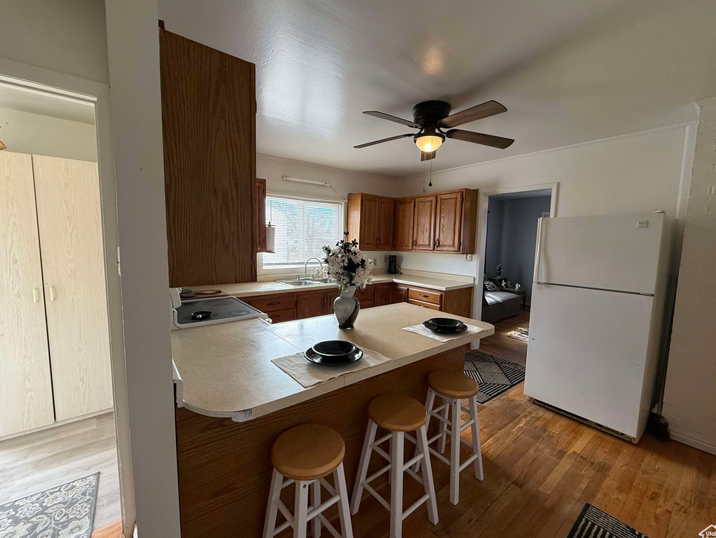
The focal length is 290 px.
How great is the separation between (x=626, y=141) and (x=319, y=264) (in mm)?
3691

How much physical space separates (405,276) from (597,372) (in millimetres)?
2625

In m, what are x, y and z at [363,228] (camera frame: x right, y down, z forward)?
(0.08, -0.61, 4.34)

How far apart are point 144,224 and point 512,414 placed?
303 centimetres

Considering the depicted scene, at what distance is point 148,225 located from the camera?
2.78 feet

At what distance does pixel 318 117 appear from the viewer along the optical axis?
7.92ft

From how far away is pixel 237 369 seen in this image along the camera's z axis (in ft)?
3.97

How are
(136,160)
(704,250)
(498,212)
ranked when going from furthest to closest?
(498,212) > (704,250) > (136,160)

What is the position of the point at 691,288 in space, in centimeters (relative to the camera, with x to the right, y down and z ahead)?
(250, 15, 221)

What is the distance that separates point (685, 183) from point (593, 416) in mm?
2123

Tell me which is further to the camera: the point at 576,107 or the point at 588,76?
the point at 576,107

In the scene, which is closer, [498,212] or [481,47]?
[481,47]

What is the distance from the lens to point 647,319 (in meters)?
2.12

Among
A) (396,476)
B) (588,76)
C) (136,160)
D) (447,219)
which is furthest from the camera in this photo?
(447,219)

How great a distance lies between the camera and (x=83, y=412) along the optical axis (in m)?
2.29

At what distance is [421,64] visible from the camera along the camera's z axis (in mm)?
1665

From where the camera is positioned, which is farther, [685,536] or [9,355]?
[9,355]

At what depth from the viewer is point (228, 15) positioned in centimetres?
132

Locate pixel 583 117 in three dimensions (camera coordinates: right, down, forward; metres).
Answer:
(1.85, -1.24, 2.40)

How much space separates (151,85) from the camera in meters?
0.82

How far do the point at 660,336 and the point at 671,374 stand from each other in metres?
0.31

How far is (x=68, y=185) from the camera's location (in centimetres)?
213

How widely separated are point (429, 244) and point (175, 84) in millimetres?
3711
